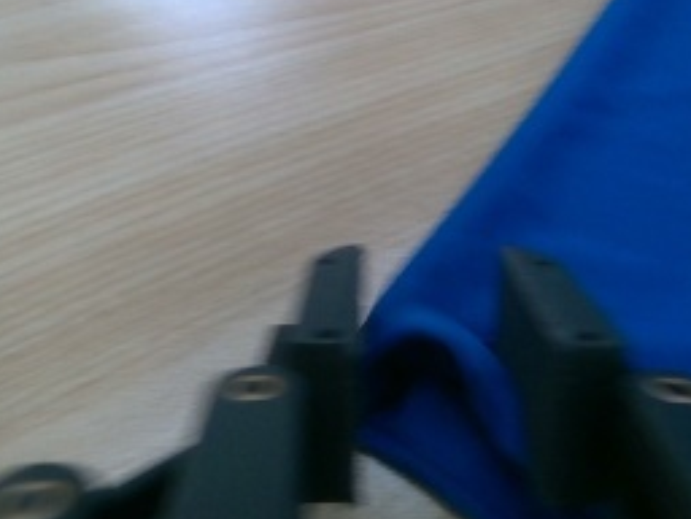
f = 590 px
- Which of the spot at pixel <39, 274> or the spot at pixel <449, 33> is the shorter distance from the camera?
- The spot at pixel <39, 274>.
- Depth to the spot at pixel <168, 350>, please.
- 4.5 inches.
- Which is closer: the spot at pixel <28, 279>, the spot at pixel <109, 101>?
- The spot at pixel <28, 279>.
- Of the two, the spot at pixel <479, 155> and the spot at pixel <47, 458>, which one is farther back?
- The spot at pixel <479, 155>.
